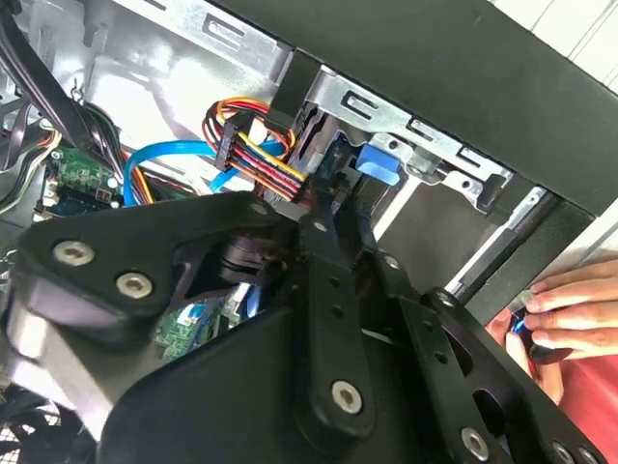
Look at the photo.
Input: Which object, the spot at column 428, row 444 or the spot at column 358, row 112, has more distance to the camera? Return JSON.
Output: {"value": "spot at column 358, row 112"}
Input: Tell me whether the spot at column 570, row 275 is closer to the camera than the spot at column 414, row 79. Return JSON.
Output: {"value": false}
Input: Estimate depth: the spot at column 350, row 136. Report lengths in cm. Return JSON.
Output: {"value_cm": 14.9}
